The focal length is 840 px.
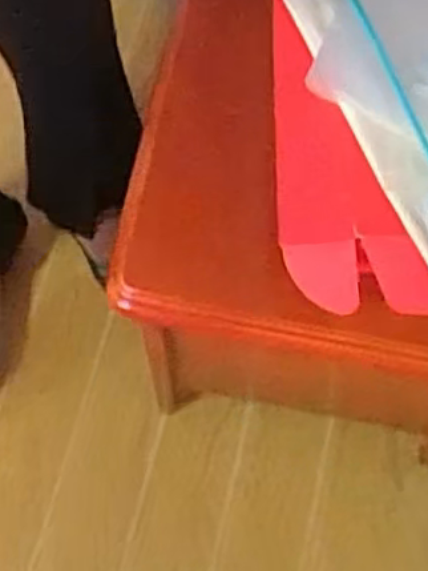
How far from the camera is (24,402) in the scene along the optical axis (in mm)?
1039

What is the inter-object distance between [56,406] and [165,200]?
0.478 m

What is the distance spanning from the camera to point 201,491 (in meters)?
1.015

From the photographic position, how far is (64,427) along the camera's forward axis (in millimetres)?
1027

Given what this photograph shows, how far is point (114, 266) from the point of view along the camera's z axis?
0.618 metres

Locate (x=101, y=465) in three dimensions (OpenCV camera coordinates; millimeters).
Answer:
(-133, 211, 1017)

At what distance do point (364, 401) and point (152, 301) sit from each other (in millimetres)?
493

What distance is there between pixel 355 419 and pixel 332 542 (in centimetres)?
14.3

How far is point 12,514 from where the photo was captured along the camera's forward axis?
1.000m

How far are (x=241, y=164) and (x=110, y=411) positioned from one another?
0.463m

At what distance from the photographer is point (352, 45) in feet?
1.930

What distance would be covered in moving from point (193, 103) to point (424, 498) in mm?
598

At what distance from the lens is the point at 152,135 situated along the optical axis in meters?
0.642

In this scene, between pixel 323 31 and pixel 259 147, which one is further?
pixel 259 147

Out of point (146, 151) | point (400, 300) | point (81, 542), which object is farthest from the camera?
point (81, 542)

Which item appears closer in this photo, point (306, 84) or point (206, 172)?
point (306, 84)

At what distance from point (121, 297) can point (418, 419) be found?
1.742ft

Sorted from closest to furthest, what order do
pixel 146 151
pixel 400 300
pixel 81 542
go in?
pixel 400 300, pixel 146 151, pixel 81 542

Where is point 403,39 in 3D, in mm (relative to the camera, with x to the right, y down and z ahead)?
(138, -179, 606)

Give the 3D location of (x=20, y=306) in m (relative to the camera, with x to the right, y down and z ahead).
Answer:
(-0.244, 0.026, 1.064)

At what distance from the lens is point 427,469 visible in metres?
1.033

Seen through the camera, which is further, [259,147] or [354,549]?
[354,549]

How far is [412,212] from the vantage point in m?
0.565
